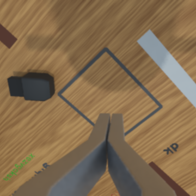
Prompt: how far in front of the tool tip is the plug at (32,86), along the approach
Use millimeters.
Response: Roughly 66 millimeters.

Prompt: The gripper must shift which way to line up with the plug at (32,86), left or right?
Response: Going by the photo, left.

